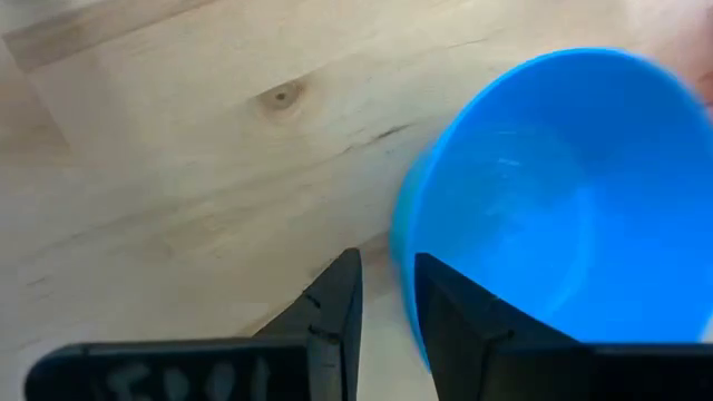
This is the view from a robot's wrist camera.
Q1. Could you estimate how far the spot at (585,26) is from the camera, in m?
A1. 0.154 m, roughly.

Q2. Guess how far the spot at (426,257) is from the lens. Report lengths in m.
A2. The depth is 0.100 m.

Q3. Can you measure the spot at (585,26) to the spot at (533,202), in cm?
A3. Somewhere around 8.1 cm.

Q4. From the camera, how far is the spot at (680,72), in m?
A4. About 0.169 m from the camera.

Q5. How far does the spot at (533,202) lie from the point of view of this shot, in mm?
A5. Roughly 146 mm from the viewpoint.

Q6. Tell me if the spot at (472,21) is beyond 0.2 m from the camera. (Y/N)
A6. N

